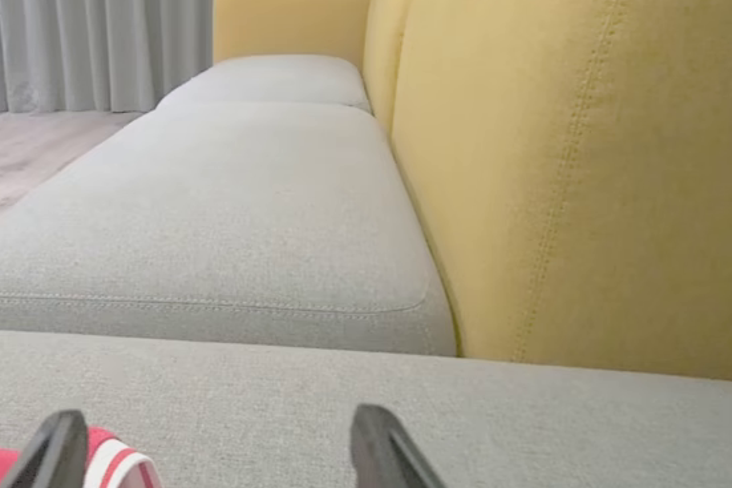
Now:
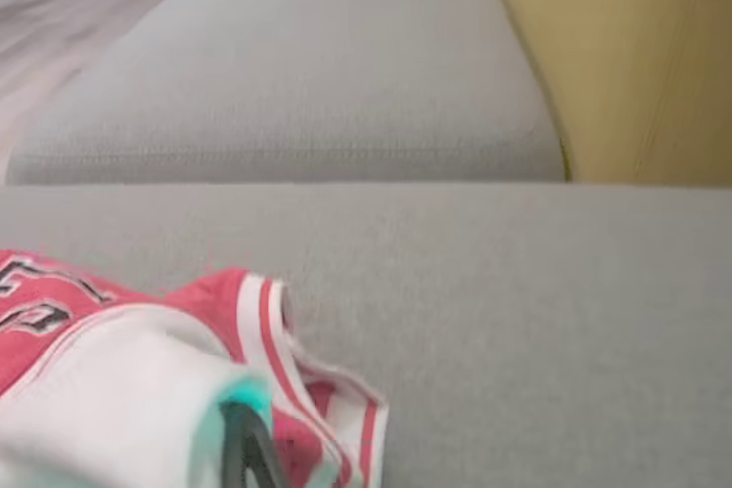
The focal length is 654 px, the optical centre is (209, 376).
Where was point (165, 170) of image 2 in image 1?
[74, 316]
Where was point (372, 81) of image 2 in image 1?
[278, 245]
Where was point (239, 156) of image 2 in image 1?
[148, 307]
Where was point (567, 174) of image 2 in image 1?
[457, 341]
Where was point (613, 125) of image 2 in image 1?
[495, 301]
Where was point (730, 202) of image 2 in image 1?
[599, 388]
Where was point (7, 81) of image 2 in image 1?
out of view
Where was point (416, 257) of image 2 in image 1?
[305, 436]
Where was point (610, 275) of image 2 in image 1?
[490, 464]
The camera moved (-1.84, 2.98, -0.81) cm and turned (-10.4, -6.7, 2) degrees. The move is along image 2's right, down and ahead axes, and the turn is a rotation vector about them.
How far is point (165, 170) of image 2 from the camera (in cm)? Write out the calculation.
Match in image 1: (74, 316)
Lens distortion: small
Corrected for the turn = (74, 316) rotated by (10.4, 6.7, -2) degrees = (145, 199)
Shift in y = 199 - 170 = 29 px
Pixels from centre = 199 - 376 = -177 px
Depth = (focal length · move down - pixels from centre · move ahead) / shift = (654 · 2.98 - (-177) · (-0.81)) / 29 = (1948.92 - 143.37) / 29 = 1805.55 / 29 = 62.3 cm
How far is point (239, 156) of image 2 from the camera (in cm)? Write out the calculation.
Match in image 1: (148, 307)
Lens distortion: small
Corrected for the turn = (148, 307) rotated by (10.4, 6.7, -2) degrees = (219, 185)
Shift in y = 185 - 156 = 29 px
Pixels from centre = 185 - 376 = -191 px
Depth = (focal length · move down - pixels from centre · move ahead) / shift = (654 · 2.98 - (-191) · (-0.81)) / 29 = (1948.92 - 154.71) / 29 = 1794.21 / 29 = 61.9 cm
